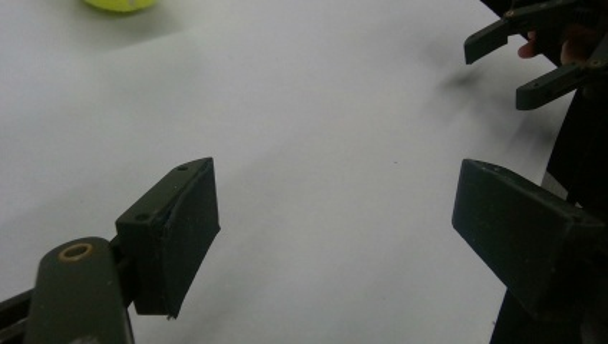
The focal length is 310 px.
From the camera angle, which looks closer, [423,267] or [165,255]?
[165,255]

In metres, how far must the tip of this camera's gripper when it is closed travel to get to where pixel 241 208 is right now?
0.077

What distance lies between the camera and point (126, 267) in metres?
0.066

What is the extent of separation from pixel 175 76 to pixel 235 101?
0.040m

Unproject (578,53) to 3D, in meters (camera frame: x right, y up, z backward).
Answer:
(0.234, 0.101, -0.263)

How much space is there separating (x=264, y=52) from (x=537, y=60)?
38.2 cm

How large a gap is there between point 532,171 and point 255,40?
274mm

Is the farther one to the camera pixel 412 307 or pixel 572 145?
pixel 572 145

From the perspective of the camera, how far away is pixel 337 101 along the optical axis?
0.239 meters

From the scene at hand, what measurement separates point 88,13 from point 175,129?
0.098m

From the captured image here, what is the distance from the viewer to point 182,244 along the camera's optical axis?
7.8cm

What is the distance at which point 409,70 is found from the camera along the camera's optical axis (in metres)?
0.295

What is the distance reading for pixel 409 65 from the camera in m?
0.299

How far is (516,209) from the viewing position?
79 mm

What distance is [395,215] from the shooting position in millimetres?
208

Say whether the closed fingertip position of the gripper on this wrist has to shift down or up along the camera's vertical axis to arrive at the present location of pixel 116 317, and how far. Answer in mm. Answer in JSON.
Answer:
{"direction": "down", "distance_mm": 21}

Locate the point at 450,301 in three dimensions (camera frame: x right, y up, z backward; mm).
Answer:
(91, -80, -192)

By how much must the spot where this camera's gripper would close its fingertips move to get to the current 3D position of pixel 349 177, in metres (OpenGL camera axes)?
(0.020, -0.001, -0.097)

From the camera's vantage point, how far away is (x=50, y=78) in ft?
0.547

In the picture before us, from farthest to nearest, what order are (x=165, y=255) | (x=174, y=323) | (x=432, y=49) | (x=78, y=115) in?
(x=432, y=49) → (x=78, y=115) → (x=174, y=323) → (x=165, y=255)

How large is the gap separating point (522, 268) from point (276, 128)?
0.514 ft

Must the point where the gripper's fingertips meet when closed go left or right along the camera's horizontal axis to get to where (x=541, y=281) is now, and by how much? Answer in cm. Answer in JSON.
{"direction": "right", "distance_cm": 4.6}

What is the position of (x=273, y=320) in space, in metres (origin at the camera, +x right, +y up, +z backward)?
(-0.015, -0.072, -0.151)

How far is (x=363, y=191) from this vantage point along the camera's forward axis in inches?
8.16

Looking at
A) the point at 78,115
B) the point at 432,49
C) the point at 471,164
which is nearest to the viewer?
the point at 471,164

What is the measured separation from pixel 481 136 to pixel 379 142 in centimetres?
12.0

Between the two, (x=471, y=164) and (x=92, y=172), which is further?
(x=92, y=172)
